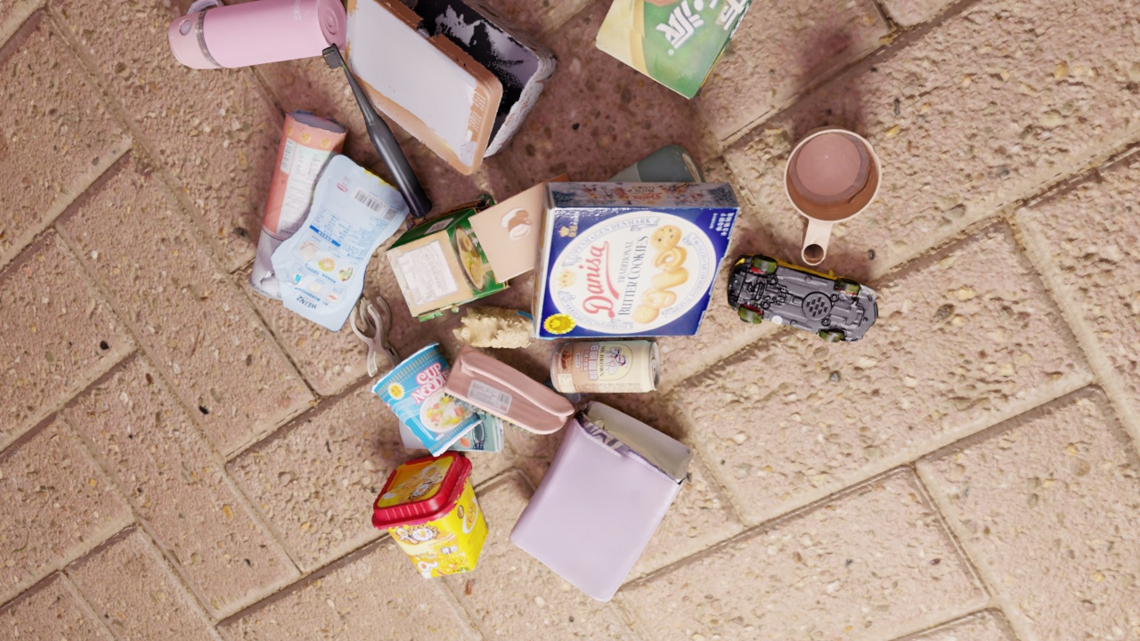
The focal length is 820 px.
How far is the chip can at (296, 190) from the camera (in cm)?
95.9
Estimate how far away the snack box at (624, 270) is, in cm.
81.6
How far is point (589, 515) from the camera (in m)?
0.90
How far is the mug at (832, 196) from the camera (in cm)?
78.5
